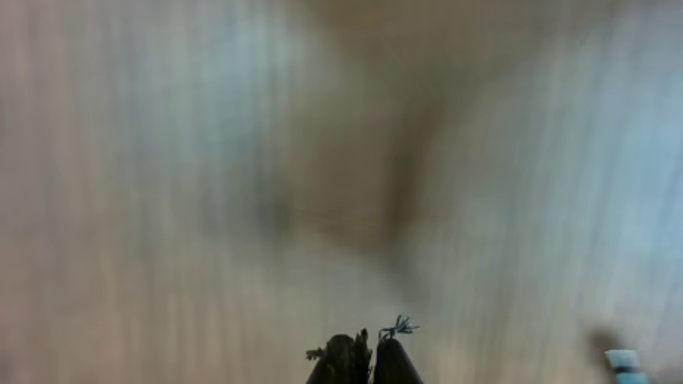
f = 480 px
Operator: What's the z-distance of the spot at (x=532, y=27) from the camera?
Options: 71 millimetres | 107 millimetres
Robot: 107 millimetres
Operator: Can you see whether the spot at (x=39, y=344) or the spot at (x=454, y=52) is farther from the camera?
Options: the spot at (x=454, y=52) | the spot at (x=39, y=344)
Robot: the spot at (x=39, y=344)
Operator: Is the spot at (x=18, y=350) or the spot at (x=235, y=11) the nearer one?
Options: the spot at (x=18, y=350) | the spot at (x=235, y=11)
Robot: the spot at (x=235, y=11)
Operator: depth from camera for the spot at (x=442, y=135)
Options: 69 millimetres | 118 millimetres
Robot: 118 millimetres
